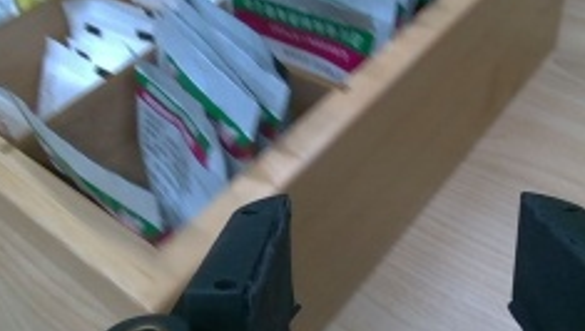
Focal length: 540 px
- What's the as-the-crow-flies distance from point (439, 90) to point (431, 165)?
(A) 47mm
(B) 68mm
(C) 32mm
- C
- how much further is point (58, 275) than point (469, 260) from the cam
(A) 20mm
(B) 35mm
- B
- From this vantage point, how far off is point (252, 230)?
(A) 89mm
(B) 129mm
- A
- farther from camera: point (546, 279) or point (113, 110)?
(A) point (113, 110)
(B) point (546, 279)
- A
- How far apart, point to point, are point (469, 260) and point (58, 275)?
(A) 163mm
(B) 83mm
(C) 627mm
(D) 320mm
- A
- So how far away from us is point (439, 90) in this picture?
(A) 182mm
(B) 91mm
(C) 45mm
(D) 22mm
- A
